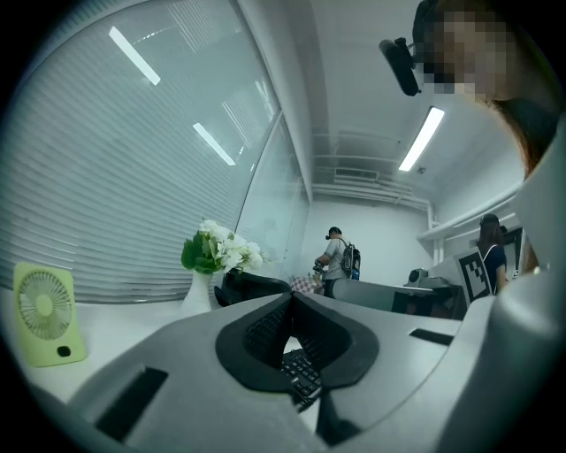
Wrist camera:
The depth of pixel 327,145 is 70.1 in.
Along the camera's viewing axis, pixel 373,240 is 85.3 in out.
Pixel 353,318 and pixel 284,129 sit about 53.6 in from each other.
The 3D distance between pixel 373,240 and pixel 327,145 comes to 71.2 in.
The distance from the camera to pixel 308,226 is 96.9 in.
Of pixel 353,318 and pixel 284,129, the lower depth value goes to pixel 353,318.
